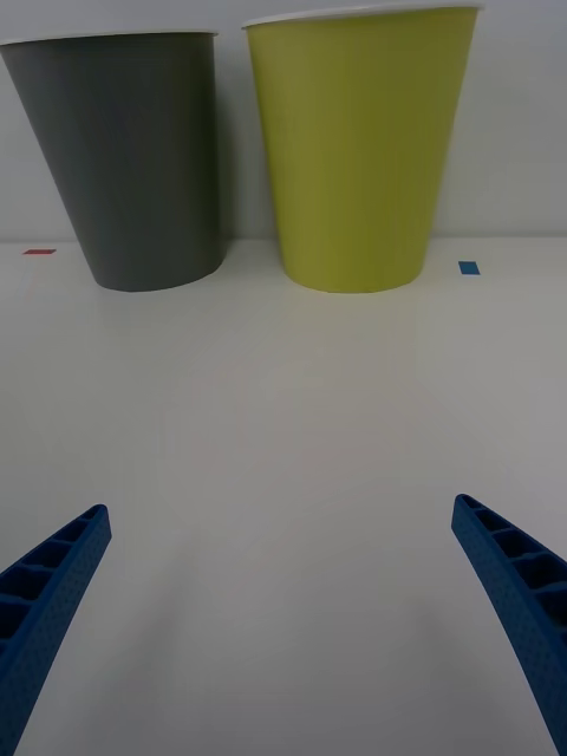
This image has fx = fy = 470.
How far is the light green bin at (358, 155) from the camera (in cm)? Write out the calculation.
True size ~ 22.9 cm
Edge pixels: (361, 9), (373, 291)
Size in pixels = sqrt((373 - 361)**2 + (291 - 9)**2) = 282 px
Distance from the camera = focal length * true size / size in pixels = 470 * 22.9 / 282 = 38.2 cm
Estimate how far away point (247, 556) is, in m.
0.23
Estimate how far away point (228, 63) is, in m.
0.52
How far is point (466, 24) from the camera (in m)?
0.35
